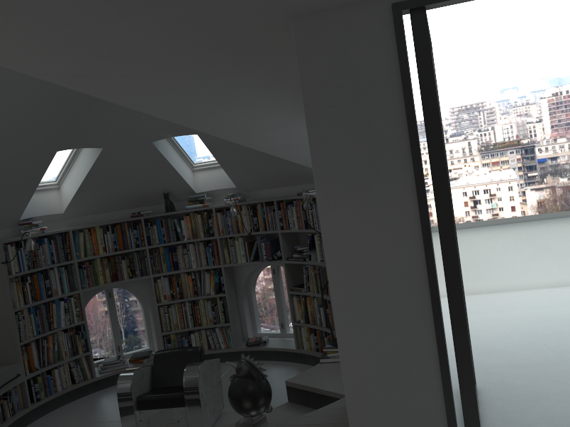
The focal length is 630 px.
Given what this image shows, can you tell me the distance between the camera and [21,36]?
338 cm

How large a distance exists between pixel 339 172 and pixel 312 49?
0.65 meters

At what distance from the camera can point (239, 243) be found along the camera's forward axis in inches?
317

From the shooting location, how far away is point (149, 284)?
27.8 feet

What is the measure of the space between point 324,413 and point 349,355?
1049 mm

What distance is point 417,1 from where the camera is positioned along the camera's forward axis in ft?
10.2

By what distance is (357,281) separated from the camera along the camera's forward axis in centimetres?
334

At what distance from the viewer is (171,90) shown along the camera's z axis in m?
3.96

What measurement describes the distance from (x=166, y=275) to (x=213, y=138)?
7.35ft

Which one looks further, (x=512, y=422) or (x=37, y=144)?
(x=37, y=144)

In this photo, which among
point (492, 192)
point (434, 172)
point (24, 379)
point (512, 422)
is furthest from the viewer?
point (492, 192)

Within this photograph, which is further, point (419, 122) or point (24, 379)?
point (419, 122)

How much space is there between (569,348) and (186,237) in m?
4.89

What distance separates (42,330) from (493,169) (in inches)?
597

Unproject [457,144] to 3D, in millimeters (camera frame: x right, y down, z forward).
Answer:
(5352, -2154, 19492)

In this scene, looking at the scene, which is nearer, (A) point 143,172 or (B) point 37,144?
(B) point 37,144

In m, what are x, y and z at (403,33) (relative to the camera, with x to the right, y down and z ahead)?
(0.59, -0.90, 3.14)

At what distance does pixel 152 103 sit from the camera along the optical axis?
411 cm

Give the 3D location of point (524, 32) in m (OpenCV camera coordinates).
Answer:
(6.95, -5.26, 18.21)

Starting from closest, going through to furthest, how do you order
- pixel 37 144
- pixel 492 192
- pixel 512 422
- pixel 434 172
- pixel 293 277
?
pixel 434 172 < pixel 512 422 < pixel 37 144 < pixel 293 277 < pixel 492 192

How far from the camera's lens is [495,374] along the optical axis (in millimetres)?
4496

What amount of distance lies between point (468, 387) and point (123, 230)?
18.7ft

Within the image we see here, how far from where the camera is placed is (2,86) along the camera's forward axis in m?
4.98
